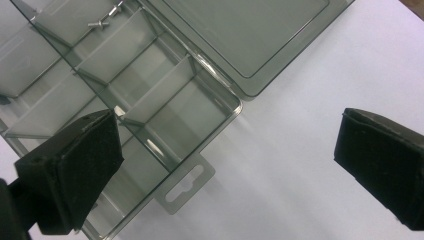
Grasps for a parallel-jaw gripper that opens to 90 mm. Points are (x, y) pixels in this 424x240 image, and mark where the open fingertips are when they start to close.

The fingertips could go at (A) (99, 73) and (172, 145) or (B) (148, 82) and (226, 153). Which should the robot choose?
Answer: B

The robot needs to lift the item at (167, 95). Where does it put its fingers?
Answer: [[162, 69], [243, 140]]

